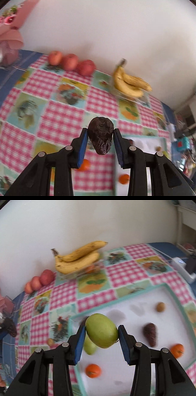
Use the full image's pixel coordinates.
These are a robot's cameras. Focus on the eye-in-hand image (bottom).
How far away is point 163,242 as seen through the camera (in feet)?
1.17

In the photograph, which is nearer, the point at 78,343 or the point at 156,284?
the point at 78,343

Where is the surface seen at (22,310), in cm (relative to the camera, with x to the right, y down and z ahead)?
(-41.7, 6.1, 38.1)

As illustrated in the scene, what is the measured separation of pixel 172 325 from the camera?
0.17 meters

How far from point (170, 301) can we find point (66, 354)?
26.5cm

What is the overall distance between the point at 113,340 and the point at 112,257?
1.179 feet

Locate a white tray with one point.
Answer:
(177, 305)

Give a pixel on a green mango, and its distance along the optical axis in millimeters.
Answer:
(102, 330), 101 millimeters

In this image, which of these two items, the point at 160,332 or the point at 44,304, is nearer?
the point at 160,332

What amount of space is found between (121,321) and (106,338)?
0.13m

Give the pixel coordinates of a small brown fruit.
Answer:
(51, 341)

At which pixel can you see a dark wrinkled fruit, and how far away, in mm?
(150, 334), 154 mm

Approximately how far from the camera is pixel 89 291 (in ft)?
0.96

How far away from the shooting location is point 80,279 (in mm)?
346

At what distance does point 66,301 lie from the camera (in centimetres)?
30.1

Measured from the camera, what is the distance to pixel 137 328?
19.3 cm

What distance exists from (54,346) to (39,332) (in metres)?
0.09

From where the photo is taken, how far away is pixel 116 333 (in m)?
0.10

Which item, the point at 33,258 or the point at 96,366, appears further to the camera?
the point at 33,258

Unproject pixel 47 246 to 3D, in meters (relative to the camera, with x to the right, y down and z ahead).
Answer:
(-0.241, -0.247, 0.345)

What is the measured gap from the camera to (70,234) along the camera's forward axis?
327mm
